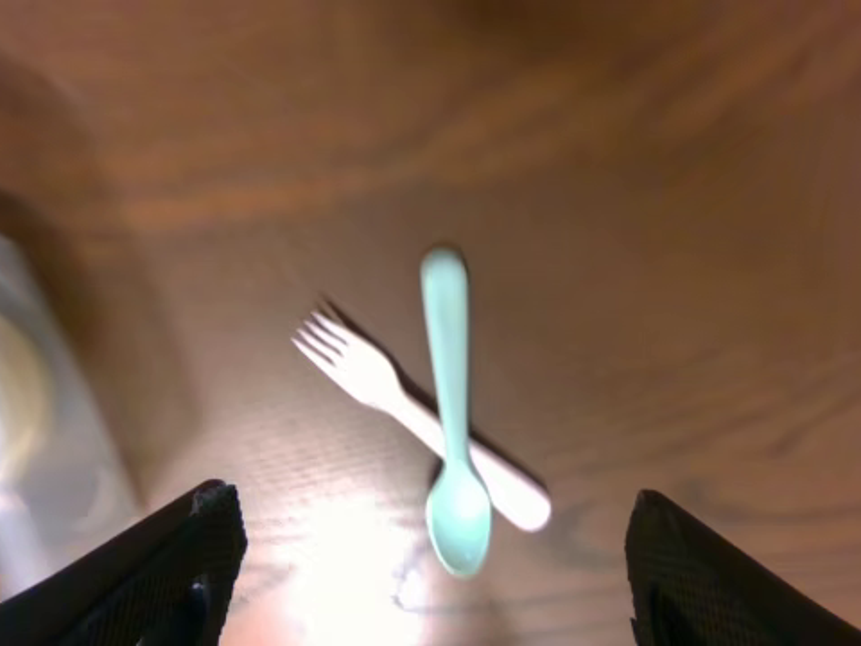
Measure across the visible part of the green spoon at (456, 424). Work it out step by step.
Actual span ≈ 17.4 cm
Edge pixels: (454, 253), (459, 576)
Span in pixels = √((459 − 454)² + (576 − 253)²) = 323 px
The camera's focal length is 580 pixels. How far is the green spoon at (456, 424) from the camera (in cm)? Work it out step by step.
Distance from the camera = focal length × actual span / span in pixels = 580 × 17.4 / 323 = 31.2 cm
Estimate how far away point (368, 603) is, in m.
0.316
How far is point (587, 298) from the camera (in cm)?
29.0
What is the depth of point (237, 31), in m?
0.264
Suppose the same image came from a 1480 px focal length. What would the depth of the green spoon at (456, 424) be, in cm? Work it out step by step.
Distance from the camera = focal length × actual span / span in pixels = 1480 × 17.4 / 323 = 79.7 cm
